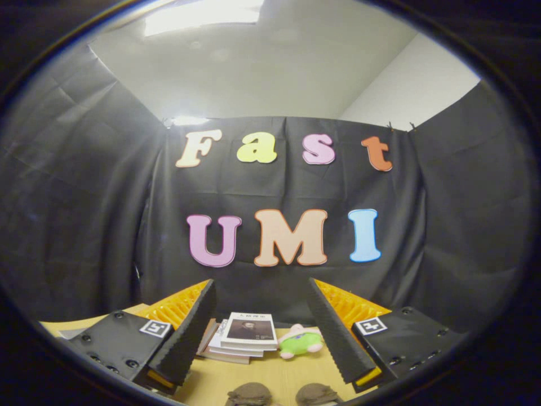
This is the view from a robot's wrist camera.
**Is pixel (353, 94) more than 50 in from where the picture was taken? Reply YES or NO.**
YES

**From this vantage point, how far off is pixel (127, 223)? A rough figure will do.**
Depth: 31 in.

**Estimate depth: pixel (322, 182). A rough figure will do.**
The depth is 39 in.

**For this image, is pixel (327, 92) less than 170 in away from the camera? Reply YES or NO.**
YES

**Given 61 in, is pixel (227, 185) nearer the camera than that? Reply YES or NO.**
YES

**Give me the depth of pixel (285, 133). A rough figure will do.**
Close to 44 in.

**Say the depth of pixel (134, 156). A rough figure will do.**
Maybe 34 in.

